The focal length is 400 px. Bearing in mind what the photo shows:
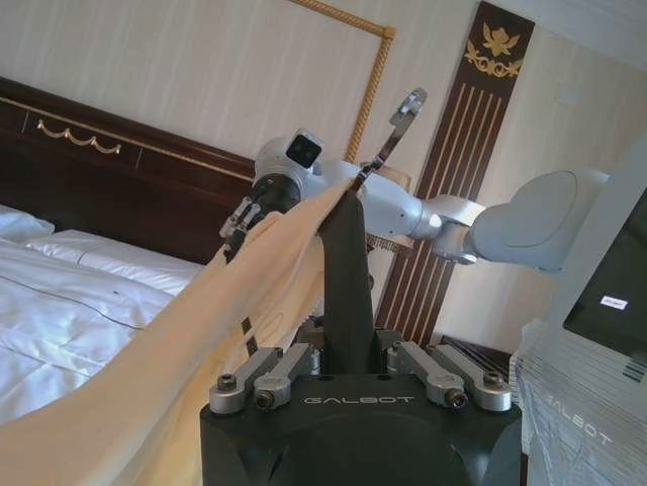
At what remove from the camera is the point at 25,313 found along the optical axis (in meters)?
0.823

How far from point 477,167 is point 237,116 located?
1.205 meters

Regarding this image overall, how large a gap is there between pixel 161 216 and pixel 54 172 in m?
0.489

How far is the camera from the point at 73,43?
173.9 centimetres

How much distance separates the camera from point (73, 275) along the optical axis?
3.473ft

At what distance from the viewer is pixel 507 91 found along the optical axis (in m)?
1.986

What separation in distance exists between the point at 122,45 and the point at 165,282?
3.767ft

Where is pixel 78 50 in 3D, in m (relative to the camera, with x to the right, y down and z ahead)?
(-1.093, -0.876, 1.744)

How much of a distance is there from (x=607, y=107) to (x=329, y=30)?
1502 millimetres

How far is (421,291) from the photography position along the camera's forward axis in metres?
2.014

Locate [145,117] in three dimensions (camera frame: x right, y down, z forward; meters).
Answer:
(-0.821, -0.593, 1.802)

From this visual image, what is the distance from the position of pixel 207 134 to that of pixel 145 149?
28.3 centimetres

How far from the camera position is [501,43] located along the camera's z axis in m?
1.960

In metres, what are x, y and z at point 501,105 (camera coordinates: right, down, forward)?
(0.885, -0.715, 1.989)

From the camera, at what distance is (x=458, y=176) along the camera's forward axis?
1.992m

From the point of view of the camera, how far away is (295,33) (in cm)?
185.9

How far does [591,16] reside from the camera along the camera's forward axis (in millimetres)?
1962

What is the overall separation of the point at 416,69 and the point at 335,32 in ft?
1.402
